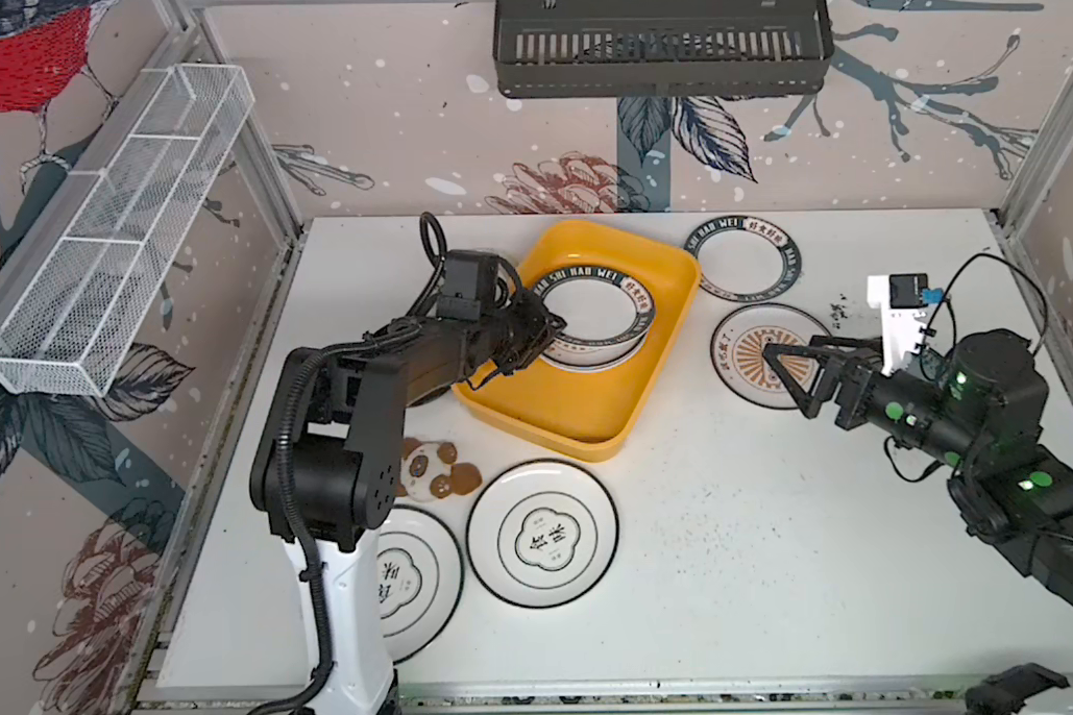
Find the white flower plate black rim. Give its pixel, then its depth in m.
(542, 533), 0.893 m
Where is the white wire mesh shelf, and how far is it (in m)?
(200, 107), 0.939 m
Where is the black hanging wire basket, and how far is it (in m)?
(772, 38), 0.954 m
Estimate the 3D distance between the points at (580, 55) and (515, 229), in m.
0.292
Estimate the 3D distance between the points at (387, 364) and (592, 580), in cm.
40.9
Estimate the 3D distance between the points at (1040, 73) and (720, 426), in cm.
67.1
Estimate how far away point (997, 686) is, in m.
0.674
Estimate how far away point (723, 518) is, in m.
0.910
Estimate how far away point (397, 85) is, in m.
1.089
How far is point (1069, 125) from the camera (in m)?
1.108
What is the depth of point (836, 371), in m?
0.651
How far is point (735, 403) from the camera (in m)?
1.001
